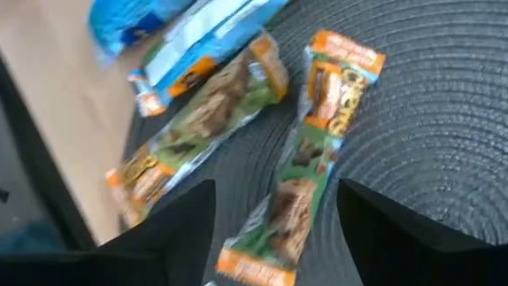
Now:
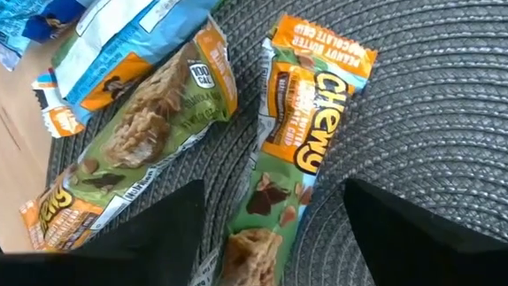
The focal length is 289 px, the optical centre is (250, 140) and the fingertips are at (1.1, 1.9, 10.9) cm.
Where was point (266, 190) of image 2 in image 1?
[306, 149]
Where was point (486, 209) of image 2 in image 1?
[466, 170]
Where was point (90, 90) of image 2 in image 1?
[174, 81]
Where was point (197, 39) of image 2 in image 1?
[253, 46]
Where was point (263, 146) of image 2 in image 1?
[304, 119]
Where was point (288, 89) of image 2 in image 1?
[323, 80]
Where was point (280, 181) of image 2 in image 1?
[316, 143]
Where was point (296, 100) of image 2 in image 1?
[328, 87]
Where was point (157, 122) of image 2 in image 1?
[226, 104]
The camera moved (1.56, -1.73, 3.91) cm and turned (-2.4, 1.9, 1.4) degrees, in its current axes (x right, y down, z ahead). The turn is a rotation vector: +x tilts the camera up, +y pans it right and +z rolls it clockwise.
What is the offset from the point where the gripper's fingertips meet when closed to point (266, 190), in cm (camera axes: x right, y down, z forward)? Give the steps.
Same point in image 1: (306, 149)
Lens distortion: small
With the camera's turn undone = (306, 149) rotated by (2.4, -1.9, -1.4) degrees = (296, 136)
Disparity in y = 136 - 190 = -54 px
Pixels from centre = 136 - 140 = -4 px
Depth = (focal length * move down - pixels from centre * move ahead) / disparity = (289 * (-1.73) - (-4) * 3.91) / (-54) = (-499.97 - (-15.64)) / (-54) = -484.33 / (-54) = 9.0 cm
Right of the camera = (x - centre x) * depth / focal length = (266 - 250) * 9.0 / 289 = 0.5 cm
Down from the camera = (y - centre y) * depth / focal length = (190 - 140) * 9.0 / 289 = 1.6 cm
From the fingertips = (right, down, depth) - fingertips = (0.5, 1.6, 9.0) - (1.1, 1.9, 10.9) = (-0.6, -0.3, -1.9) cm
If I closed now, would that point be between the fingertips? yes
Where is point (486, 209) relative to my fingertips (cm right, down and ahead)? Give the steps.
Same point in image 1: (466, 170)
Lens distortion: small
With the camera's turn undone = (466, 170) rotated by (2.4, -1.9, -1.4) degrees = (451, 152)
Disparity in y = 152 - 209 = -57 px
Pixels from centre = 152 - 140 = 12 px
Depth = (focal length * move down - pixels from centre * move ahead) / disparity = (289 * (-1.73) - 12 * 3.91) / (-57) = (-499.97 - 46.92) / (-57) = -546.89 / (-57) = 9.6 cm
Right of the camera = (x - centre x) * depth / focal length = (486 - 250) * 9.6 / 289 = 7.8 cm
Down from the camera = (y - centre y) * depth / focal length = (209 - 140) * 9.6 / 289 = 2.3 cm
From the fingertips = (right, down, depth) - fingertips = (7.8, 2.3, 9.6) - (1.1, 1.9, 10.9) = (6.7, 0.4, -1.3) cm
If I closed now, would that point be between the fingertips? no
